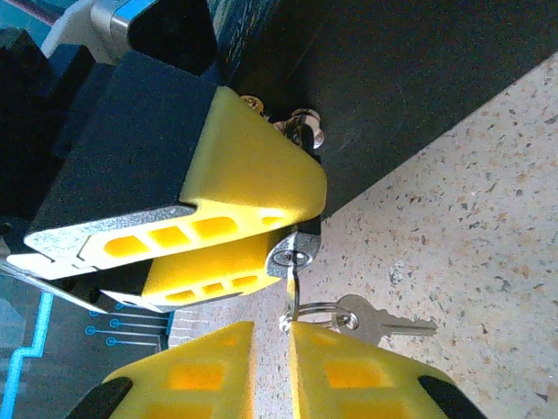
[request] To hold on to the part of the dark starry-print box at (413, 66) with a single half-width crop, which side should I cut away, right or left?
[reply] left
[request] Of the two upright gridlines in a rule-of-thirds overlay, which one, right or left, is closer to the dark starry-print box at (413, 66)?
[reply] right
